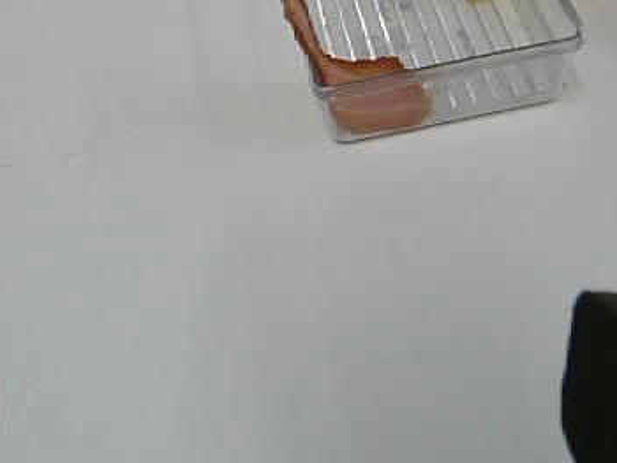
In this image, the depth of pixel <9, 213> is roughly 0.450 m.
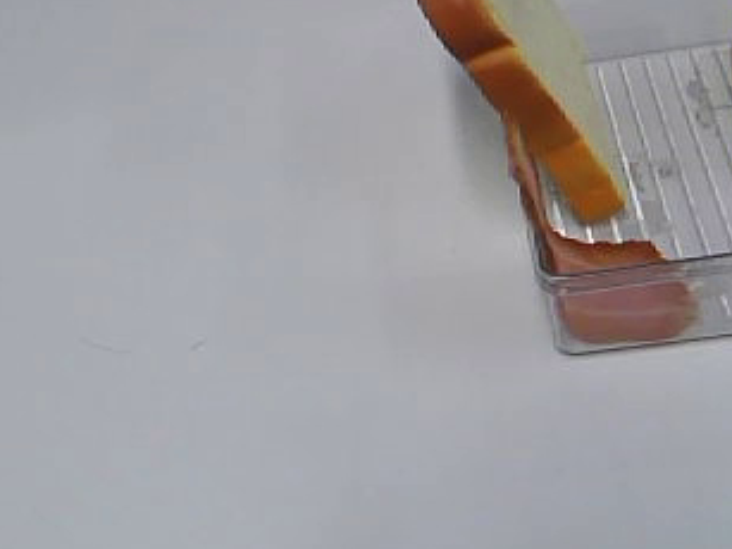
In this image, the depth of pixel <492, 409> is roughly 0.434 m.
